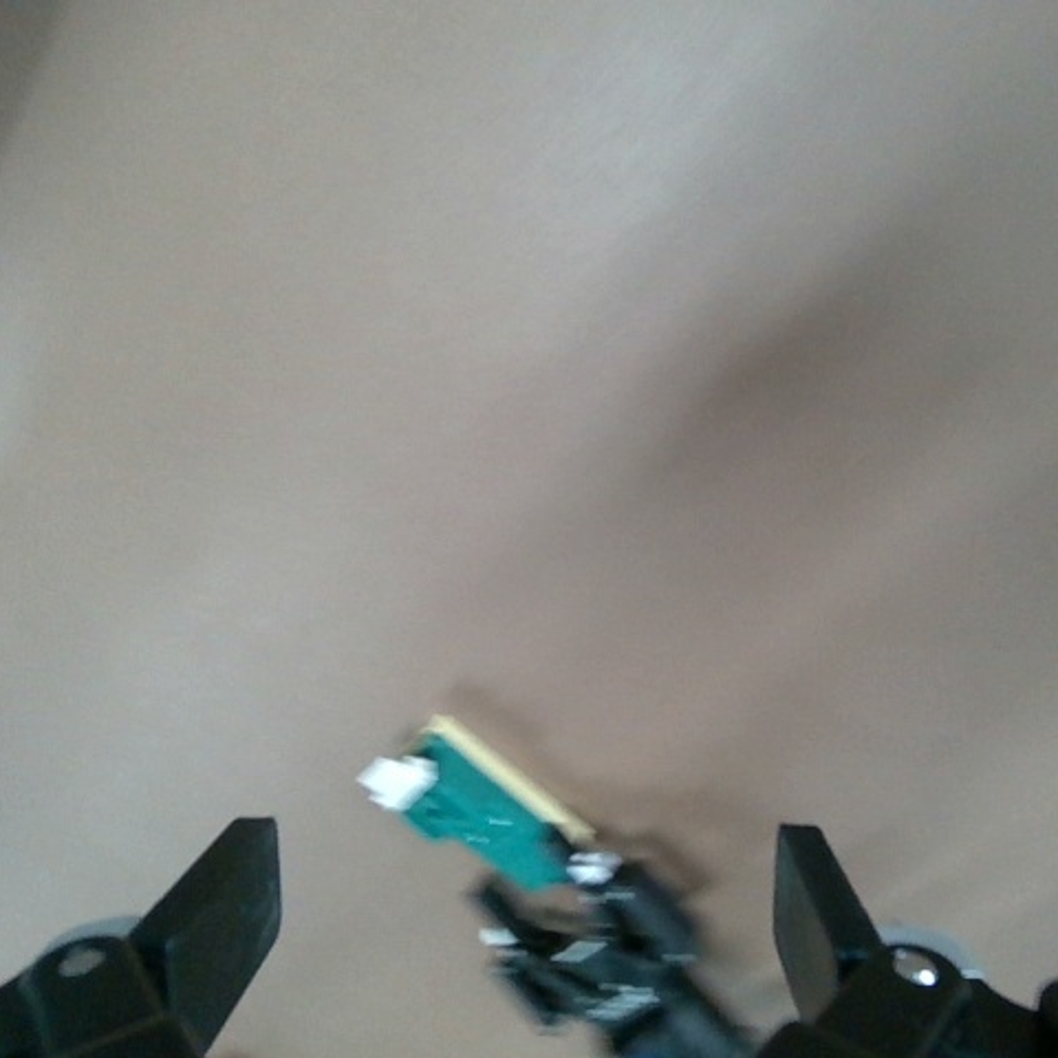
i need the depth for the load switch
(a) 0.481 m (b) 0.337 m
(a) 0.481 m
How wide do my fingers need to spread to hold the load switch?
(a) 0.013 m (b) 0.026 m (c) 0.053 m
(c) 0.053 m
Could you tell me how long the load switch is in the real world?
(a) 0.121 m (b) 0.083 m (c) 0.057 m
(a) 0.121 m
